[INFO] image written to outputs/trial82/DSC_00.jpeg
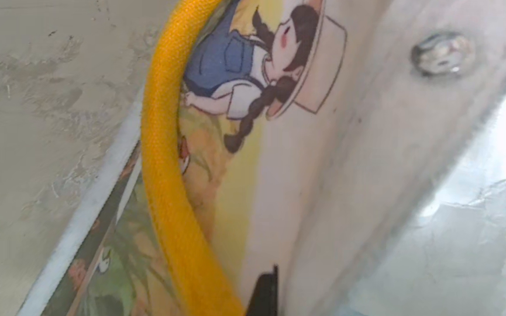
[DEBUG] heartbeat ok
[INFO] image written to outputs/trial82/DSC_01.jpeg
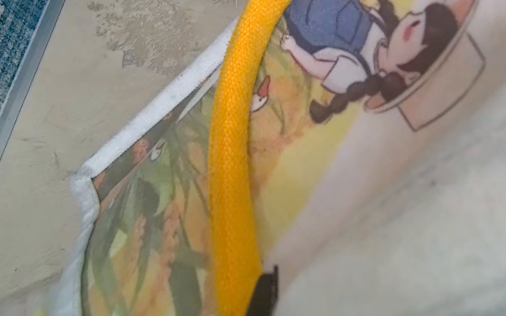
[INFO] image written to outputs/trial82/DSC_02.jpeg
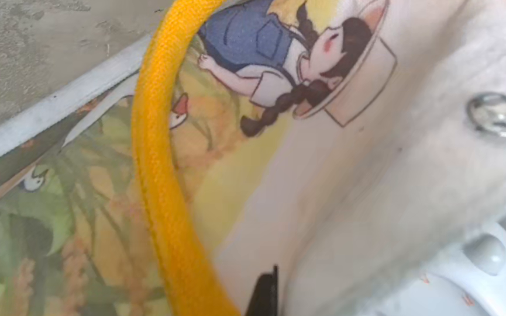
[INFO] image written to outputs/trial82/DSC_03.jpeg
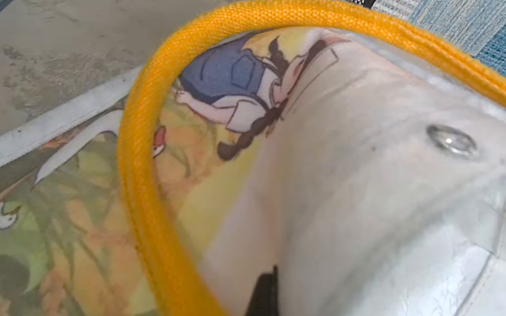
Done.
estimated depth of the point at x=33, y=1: 42.0cm
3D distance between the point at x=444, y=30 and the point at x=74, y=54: 52.6cm
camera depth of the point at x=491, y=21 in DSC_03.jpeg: 54.3cm
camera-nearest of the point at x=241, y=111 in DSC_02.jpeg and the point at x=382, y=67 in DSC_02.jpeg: The point at x=382, y=67 in DSC_02.jpeg
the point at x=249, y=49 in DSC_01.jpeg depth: 14.8cm
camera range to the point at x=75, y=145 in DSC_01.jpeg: 36.3cm
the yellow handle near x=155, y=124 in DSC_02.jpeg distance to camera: 14.9cm
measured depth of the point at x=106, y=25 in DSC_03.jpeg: 43.1cm
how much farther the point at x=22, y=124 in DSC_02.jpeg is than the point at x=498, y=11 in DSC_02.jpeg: 20.8cm
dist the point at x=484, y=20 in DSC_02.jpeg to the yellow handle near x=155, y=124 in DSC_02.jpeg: 11.2cm
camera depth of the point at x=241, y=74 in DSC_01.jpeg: 14.6cm
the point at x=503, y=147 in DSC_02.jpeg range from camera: 7.1cm
